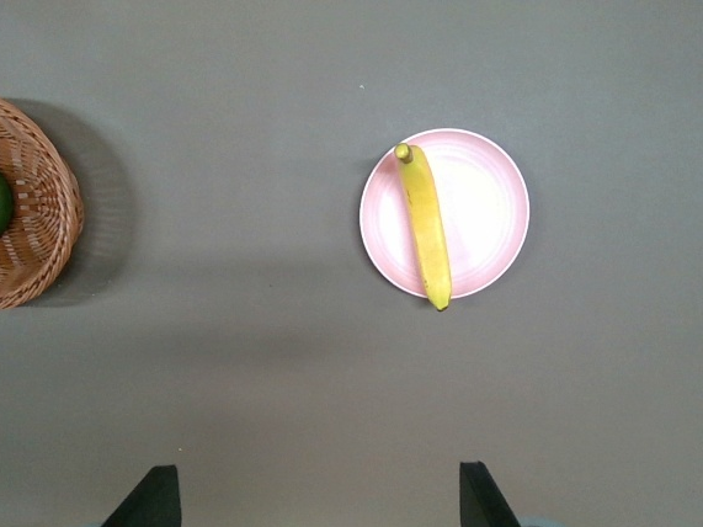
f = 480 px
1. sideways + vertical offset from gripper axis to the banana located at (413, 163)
right 3.1 inches and up 6.3 inches
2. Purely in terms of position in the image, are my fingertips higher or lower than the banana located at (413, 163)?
lower
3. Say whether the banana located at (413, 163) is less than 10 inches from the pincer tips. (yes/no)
no
